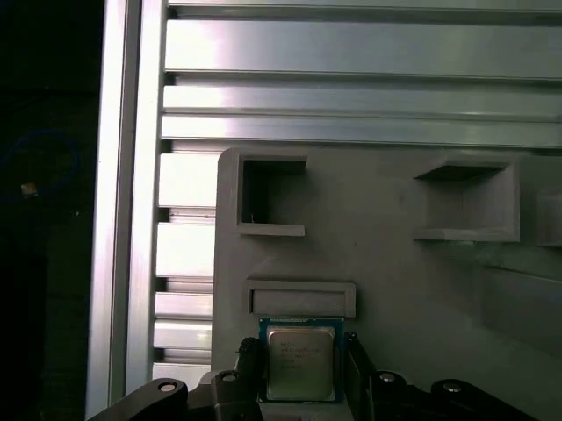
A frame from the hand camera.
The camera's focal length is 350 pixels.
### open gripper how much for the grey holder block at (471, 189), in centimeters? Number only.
4.7

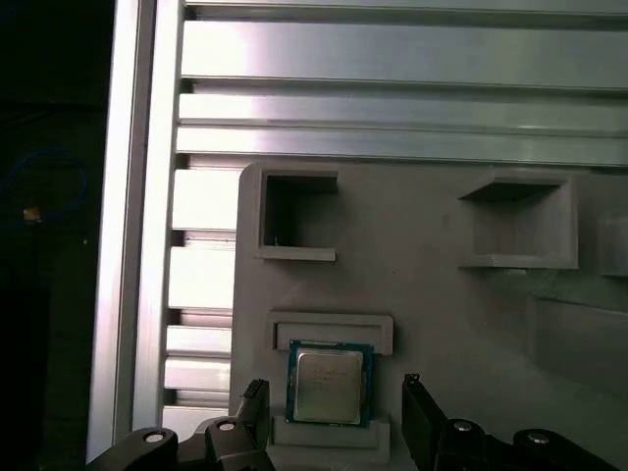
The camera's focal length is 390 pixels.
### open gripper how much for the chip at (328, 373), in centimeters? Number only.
3.7

